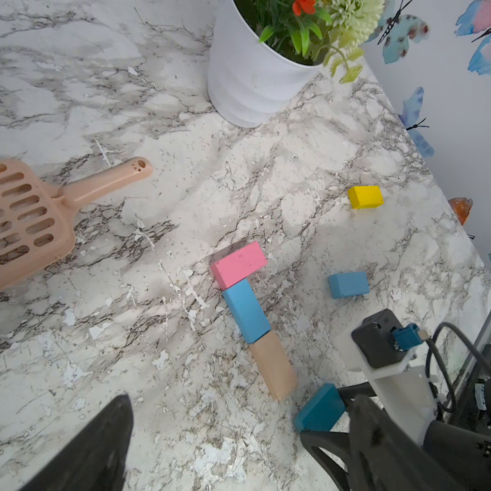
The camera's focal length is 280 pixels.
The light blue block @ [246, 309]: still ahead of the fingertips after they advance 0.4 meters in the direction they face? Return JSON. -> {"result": false}
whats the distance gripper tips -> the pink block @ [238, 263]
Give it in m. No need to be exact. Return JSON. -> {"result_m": 0.21}
